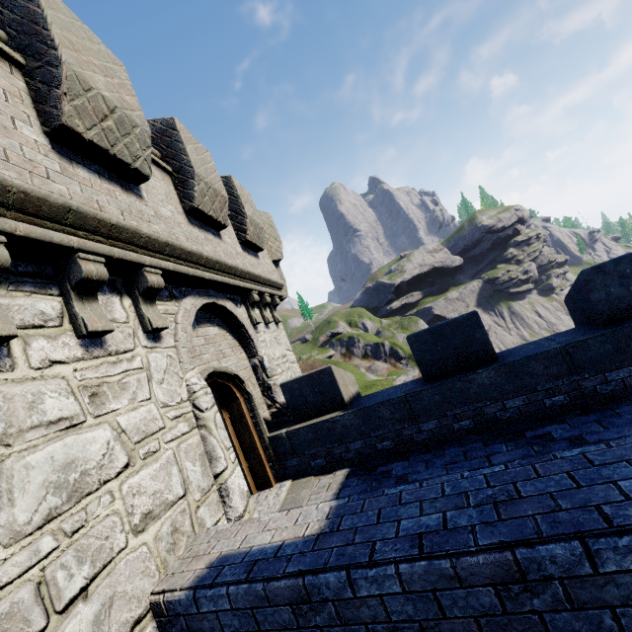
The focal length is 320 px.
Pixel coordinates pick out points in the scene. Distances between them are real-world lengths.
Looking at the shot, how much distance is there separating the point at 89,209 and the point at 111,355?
1.64m

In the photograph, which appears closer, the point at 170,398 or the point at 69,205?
the point at 69,205

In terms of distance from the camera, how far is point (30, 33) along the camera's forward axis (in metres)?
3.40

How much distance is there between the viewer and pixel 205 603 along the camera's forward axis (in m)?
2.73

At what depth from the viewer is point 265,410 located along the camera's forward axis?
7.63 meters

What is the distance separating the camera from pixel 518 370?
210 inches

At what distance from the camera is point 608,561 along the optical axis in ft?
5.78

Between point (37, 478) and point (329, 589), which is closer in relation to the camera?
point (329, 589)

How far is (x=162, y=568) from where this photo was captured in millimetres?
3219

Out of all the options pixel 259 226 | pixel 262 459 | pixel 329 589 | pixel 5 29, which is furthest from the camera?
pixel 259 226

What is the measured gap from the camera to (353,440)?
6.39m

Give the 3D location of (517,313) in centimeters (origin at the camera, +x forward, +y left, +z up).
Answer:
(7225, -4617, 56)

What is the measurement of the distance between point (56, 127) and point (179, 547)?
4.73 metres

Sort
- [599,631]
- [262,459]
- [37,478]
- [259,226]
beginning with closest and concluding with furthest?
[599,631] → [37,478] → [262,459] → [259,226]

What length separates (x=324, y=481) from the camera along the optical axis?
6.19 meters

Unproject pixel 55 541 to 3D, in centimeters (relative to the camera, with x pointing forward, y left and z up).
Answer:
(247, 203, -176)

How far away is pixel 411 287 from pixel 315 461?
73.6 m

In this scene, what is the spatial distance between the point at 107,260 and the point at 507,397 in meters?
6.34

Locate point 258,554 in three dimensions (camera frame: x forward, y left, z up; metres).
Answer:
(2.91, 0.53, -2.20)

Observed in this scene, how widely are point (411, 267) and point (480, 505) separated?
7726cm

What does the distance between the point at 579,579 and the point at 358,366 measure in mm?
51915

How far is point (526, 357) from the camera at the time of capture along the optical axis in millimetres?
5293

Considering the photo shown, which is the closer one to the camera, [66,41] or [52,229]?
[52,229]
